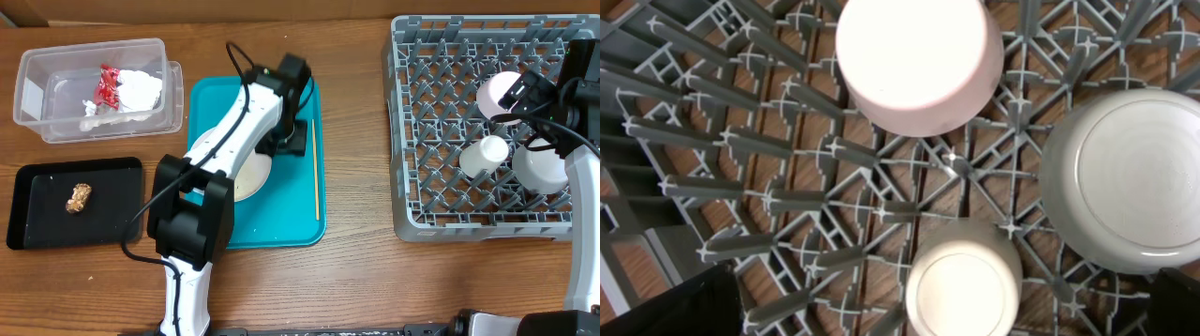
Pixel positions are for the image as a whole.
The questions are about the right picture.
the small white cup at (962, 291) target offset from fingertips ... right 0.4 in / down 3.6 in / forward 3.6 in
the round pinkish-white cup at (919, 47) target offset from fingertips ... left 0.7 in / up 0.3 in / forward 7.6 in
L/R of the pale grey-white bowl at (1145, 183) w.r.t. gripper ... right
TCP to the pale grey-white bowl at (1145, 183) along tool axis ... 5.0 in
